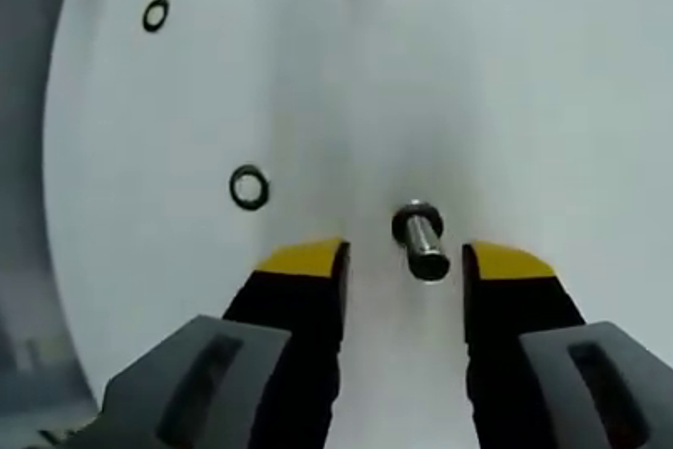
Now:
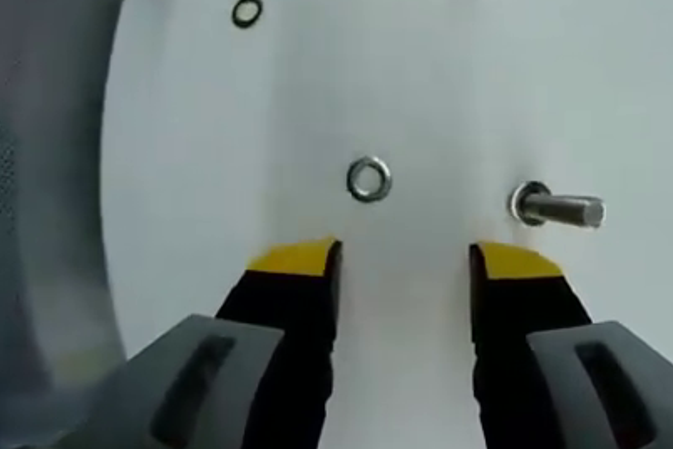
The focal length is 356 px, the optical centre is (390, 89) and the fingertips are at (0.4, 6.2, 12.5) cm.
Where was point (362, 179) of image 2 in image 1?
[247, 186]
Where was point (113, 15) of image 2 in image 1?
[54, 19]
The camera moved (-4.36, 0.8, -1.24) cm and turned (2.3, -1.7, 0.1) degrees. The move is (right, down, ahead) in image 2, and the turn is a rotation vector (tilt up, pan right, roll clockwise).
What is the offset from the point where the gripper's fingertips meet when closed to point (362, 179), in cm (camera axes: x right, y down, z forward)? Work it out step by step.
Match in image 1: (247, 186)
Lens distortion: too large to triangulate
Depth ≈ 15.0 cm
Right of the camera = (x - centre x) · depth / focal length = (362 - 390) · 15.0 / 356 = -1.2 cm
Down from the camera = (y - centre y) · depth / focal length = (179 - 89) · 15.0 / 356 = 3.8 cm
Offset = (right, down, depth) - fingertips = (-1.2, 3.8, 15.0) - (0.4, 6.2, 12.5) = (-1.6, -2.4, 2.5) cm
If I closed now, would that point be between the fingertips? no
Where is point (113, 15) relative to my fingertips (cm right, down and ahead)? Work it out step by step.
Match in image 1: (54, 19)
Lens distortion: too large to triangulate
Depth ≈ 18.7 cm
Right of the camera ≈ -19.2 cm
Down from the camera ≈ -5.1 cm
Offset = (right, down, depth) - fingertips = (-19.2, -5.1, 18.7) - (0.4, 6.2, 12.5) = (-19.6, -11.3, 6.2) cm
If I closed now, would that point be between the fingertips? no
